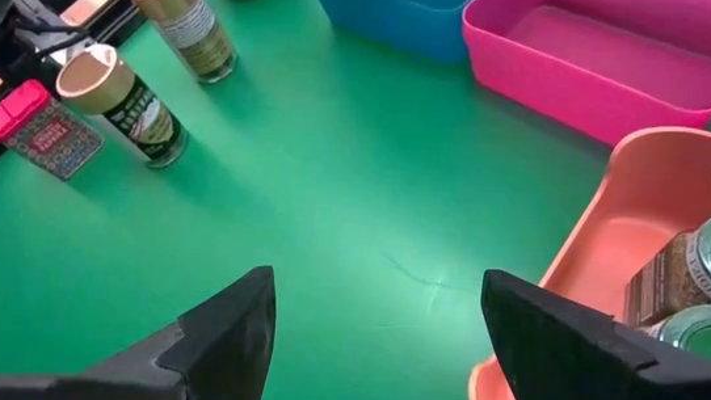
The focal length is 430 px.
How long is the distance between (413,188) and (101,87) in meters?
0.272

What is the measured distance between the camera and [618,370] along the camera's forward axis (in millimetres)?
63

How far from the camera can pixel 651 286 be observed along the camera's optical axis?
0.235 m

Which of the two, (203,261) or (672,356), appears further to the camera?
(203,261)

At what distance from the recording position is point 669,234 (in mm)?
289

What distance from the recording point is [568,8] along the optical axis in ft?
1.327

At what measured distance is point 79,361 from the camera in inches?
13.94

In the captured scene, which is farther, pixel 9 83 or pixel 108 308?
pixel 9 83

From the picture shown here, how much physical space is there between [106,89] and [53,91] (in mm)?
259

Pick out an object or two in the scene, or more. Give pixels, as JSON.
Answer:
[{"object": "orange bin", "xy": [573, 257]}]

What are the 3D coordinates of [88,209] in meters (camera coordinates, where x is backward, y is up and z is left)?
(-0.439, -0.010, 0.282)

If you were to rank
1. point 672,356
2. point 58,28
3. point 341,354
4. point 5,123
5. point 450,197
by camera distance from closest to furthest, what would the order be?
point 672,356 → point 341,354 → point 450,197 → point 5,123 → point 58,28

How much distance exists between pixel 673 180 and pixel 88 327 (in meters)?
0.464

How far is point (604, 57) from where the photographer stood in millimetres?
373

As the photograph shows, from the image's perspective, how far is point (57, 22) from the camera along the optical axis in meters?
0.556

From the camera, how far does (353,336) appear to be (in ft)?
1.017

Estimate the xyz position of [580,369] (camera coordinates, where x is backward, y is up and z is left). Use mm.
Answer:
(-71, -28, -37)

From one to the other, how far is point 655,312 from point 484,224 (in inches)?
4.98
